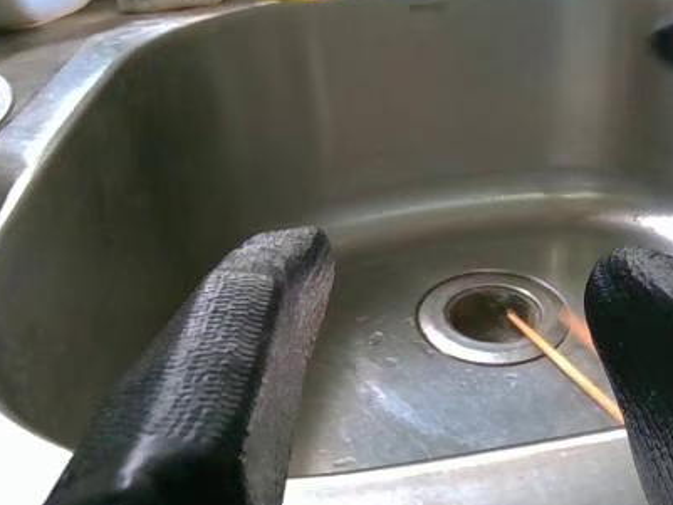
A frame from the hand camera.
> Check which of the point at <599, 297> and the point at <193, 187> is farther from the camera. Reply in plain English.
Looks like the point at <193, 187>.
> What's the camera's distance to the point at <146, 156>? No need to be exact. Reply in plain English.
37 centimeters.
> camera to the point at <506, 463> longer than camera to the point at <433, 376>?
No.
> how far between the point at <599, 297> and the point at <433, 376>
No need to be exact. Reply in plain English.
approx 34 centimeters
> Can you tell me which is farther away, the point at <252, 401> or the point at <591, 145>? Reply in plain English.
The point at <591, 145> lies farther out.
